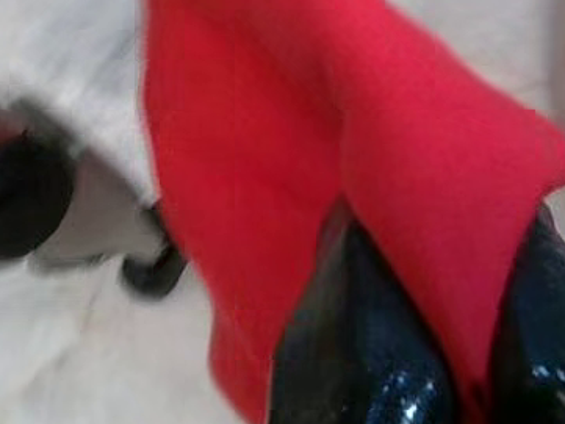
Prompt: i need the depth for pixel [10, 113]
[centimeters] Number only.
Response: 37.0

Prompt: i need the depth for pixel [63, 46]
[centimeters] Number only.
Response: 79.9

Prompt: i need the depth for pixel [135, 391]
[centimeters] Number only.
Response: 71.1

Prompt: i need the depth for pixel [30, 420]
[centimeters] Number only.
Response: 73.3

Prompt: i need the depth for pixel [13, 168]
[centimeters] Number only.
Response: 36.4

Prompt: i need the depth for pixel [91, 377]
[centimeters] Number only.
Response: 72.5

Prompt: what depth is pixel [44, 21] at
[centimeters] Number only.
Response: 81.0

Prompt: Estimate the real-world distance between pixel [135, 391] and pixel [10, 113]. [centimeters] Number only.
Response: 42.2

